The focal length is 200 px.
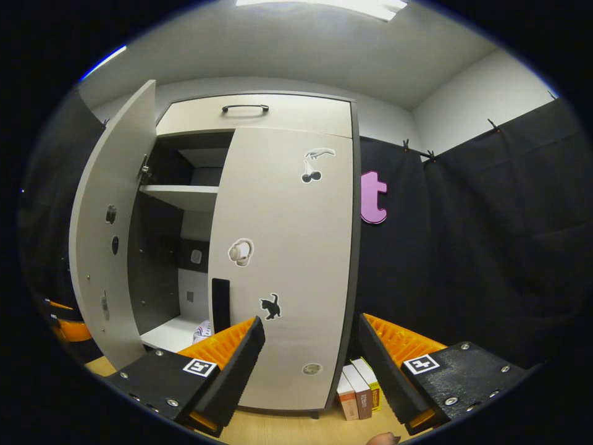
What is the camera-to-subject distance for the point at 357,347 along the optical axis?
27.02 inches

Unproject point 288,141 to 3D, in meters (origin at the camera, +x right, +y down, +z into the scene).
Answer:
(-0.018, -0.183, 0.362)

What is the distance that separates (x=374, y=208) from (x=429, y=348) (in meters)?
0.798

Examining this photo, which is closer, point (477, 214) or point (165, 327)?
point (165, 327)

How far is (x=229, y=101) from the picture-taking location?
0.384m

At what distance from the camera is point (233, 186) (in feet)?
1.099

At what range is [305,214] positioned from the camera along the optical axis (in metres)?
0.335

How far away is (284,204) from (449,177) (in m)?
0.934

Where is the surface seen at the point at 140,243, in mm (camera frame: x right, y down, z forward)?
(-395, 57, 380)

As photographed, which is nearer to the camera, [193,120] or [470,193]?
[193,120]

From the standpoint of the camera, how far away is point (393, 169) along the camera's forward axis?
2.876ft

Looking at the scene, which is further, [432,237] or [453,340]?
[432,237]

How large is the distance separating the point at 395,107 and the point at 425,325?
2.381 metres

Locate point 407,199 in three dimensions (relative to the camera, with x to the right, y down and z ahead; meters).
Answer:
(0.537, -0.131, 0.841)

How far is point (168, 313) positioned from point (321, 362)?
0.503 metres

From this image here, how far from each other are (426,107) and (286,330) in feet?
8.242

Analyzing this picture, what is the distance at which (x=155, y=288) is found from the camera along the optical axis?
43.7 cm

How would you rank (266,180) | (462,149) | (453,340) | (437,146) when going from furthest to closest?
(437,146), (462,149), (453,340), (266,180)

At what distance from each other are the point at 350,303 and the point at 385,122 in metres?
2.054

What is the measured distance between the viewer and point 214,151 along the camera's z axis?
1.615 feet

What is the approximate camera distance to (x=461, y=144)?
66.9 cm

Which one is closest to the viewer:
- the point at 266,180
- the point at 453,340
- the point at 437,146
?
the point at 266,180

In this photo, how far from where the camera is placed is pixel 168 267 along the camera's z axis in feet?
1.710
